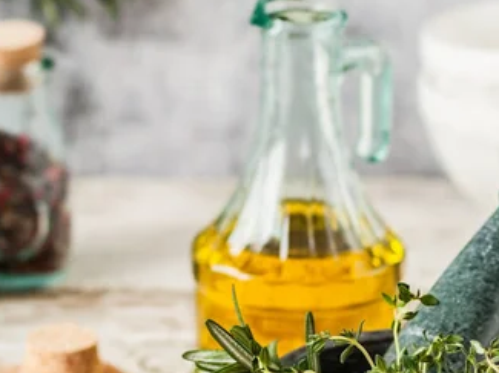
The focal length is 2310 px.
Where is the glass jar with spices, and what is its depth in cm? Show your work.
Location: (8, 165)
Edge pixels: (8, 20), (11, 287)
Apparent size = √((11 − 8)² + (287 − 20)²) = 267 px
True size ≈ 14.0 cm
Depth = focal length × true size / apparent size = 2310 × 14.0 / 267 = 121.1 cm
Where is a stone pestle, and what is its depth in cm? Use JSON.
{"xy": [493, 272], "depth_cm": 90.7}
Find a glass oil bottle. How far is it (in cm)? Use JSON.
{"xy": [301, 198], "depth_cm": 104.4}
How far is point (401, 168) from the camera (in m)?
1.448
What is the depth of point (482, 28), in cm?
129.6
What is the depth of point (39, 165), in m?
1.212
